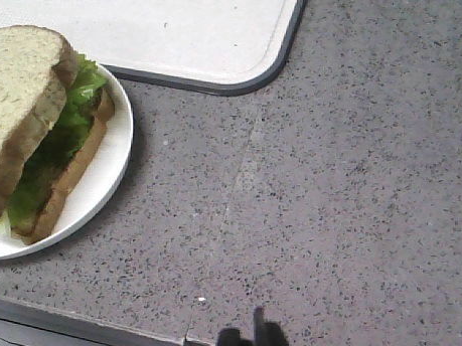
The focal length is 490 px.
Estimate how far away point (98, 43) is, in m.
0.419
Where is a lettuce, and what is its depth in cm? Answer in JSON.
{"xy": [56, 150], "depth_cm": 34.7}
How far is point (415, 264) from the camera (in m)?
0.313
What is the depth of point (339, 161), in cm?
35.2
